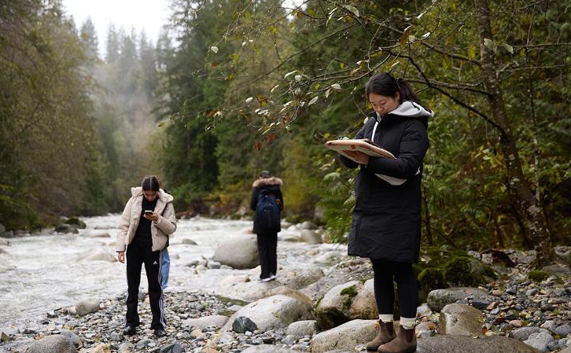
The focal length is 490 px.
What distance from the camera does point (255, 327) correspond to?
6.11 m

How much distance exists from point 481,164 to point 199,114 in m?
6.17

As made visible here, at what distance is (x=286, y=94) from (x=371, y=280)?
293cm

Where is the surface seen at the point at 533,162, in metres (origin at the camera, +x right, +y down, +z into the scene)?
(4.43, -0.25, 8.60)

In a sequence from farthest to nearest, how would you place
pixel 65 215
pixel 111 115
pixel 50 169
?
pixel 111 115
pixel 65 215
pixel 50 169

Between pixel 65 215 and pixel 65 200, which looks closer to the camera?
pixel 65 200

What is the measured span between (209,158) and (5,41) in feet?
73.3

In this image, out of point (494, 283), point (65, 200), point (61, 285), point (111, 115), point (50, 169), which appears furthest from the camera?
point (111, 115)

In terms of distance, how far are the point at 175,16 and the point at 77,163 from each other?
59.9 ft

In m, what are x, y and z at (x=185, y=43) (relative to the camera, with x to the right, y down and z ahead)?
(-7.79, -10.34, 37.80)

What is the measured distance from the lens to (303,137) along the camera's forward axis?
19032mm

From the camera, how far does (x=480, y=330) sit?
14.9 ft

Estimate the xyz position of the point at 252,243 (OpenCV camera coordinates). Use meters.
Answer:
(-0.82, 1.65, 11.99)

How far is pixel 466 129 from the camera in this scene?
869 centimetres

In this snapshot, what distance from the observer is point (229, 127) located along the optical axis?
33.3m

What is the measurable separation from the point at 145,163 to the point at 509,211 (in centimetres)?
4568

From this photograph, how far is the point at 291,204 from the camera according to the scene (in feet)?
76.2

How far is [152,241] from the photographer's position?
5959 millimetres

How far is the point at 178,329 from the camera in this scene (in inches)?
252

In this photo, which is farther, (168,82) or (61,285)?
(168,82)

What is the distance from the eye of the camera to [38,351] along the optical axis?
17.2ft

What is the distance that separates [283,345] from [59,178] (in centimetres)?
1906

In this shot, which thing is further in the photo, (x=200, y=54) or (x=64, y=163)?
(x=200, y=54)
